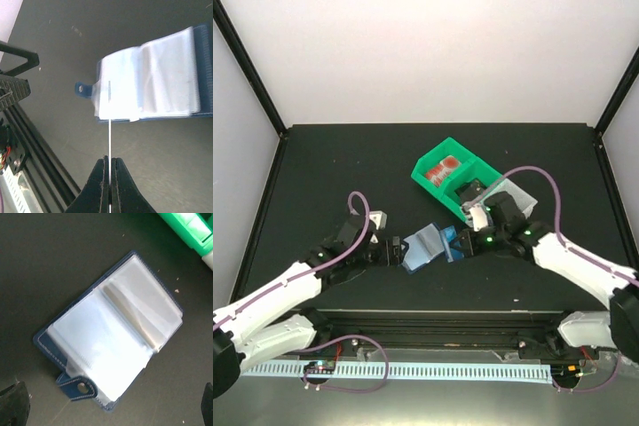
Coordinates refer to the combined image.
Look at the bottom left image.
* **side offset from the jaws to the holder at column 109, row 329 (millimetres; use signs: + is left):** 8
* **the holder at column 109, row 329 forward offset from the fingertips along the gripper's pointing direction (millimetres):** 113
